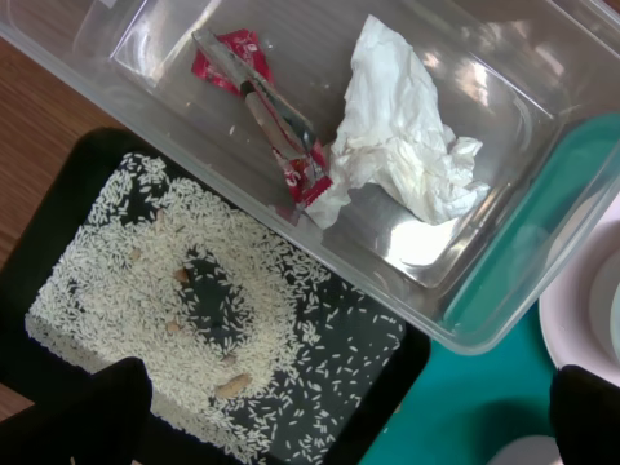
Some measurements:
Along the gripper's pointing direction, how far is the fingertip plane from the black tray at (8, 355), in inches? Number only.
6.6
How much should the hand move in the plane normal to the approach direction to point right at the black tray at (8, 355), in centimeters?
25.9 to the left and 14.7 down
